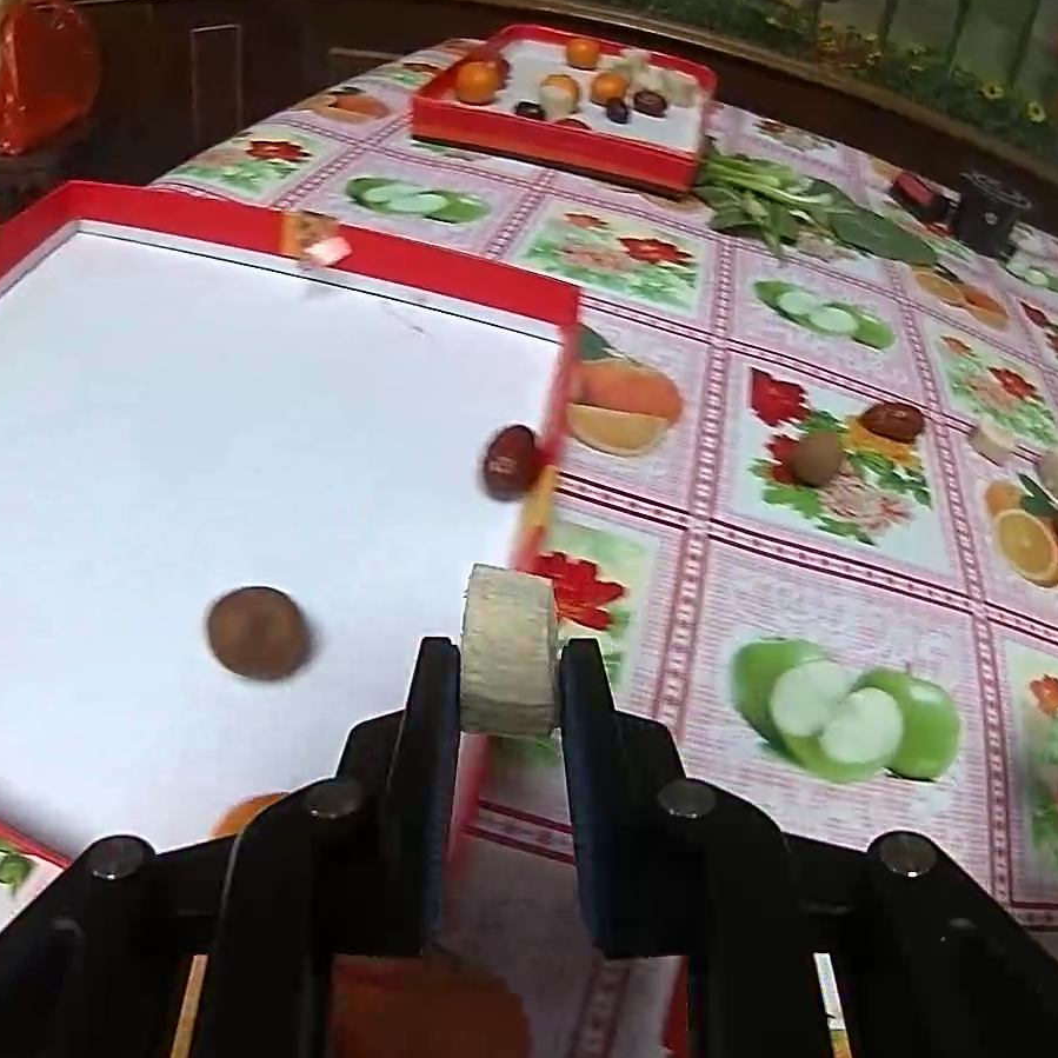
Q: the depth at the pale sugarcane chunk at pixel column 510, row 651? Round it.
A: 5 inches
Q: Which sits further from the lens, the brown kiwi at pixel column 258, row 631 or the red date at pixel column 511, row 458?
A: The red date
